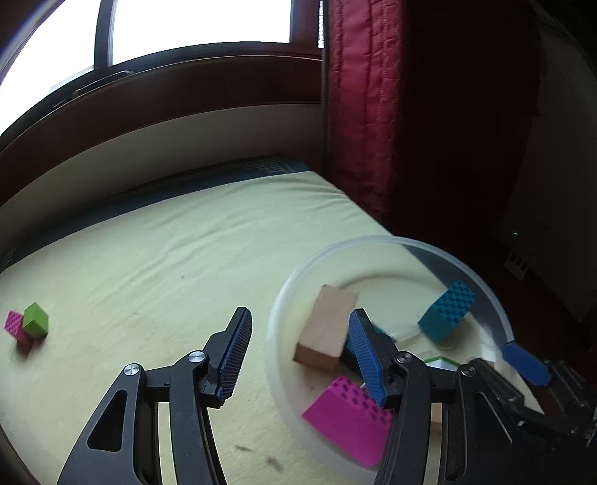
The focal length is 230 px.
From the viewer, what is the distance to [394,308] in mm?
201

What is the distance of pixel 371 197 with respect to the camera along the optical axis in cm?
37.7

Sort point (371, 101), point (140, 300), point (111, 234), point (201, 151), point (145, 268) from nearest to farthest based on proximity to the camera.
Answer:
point (140, 300) < point (145, 268) < point (111, 234) < point (371, 101) < point (201, 151)

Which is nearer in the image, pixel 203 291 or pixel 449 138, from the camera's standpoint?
pixel 203 291

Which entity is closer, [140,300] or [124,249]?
[140,300]

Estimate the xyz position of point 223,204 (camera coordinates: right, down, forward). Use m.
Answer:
(-0.107, -0.068, 0.309)

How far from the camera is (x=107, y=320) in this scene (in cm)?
16.3

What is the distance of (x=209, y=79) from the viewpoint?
306 mm

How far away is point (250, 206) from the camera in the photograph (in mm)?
308

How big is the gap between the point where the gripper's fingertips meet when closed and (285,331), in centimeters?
6.0

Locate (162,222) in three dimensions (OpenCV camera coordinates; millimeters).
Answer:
(-187, -41, 274)

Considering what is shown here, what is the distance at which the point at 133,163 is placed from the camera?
1.085ft

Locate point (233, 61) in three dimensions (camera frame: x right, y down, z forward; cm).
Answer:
(-12.1, -35.4, 30.2)

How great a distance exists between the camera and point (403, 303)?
205 millimetres

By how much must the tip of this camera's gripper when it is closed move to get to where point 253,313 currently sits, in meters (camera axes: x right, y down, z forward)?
(-0.039, 0.019, 0.061)

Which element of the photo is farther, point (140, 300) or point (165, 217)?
point (165, 217)

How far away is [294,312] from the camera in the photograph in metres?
0.20

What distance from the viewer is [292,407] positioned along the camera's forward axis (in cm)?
10.9

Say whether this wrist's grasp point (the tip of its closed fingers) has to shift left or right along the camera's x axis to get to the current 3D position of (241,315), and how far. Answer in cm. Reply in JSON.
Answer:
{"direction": "left", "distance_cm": 2.7}

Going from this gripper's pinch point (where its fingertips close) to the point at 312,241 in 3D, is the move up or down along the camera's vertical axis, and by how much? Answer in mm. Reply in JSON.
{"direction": "up", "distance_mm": 48}

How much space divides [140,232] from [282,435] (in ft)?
0.96

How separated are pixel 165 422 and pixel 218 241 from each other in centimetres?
19.8

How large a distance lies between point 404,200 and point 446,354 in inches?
10.71

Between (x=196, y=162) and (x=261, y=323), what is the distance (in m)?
0.37

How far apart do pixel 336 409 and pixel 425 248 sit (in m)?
0.19

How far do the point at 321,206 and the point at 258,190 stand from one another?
4.00 inches

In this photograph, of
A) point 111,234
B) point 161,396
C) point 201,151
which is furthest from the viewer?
point 201,151
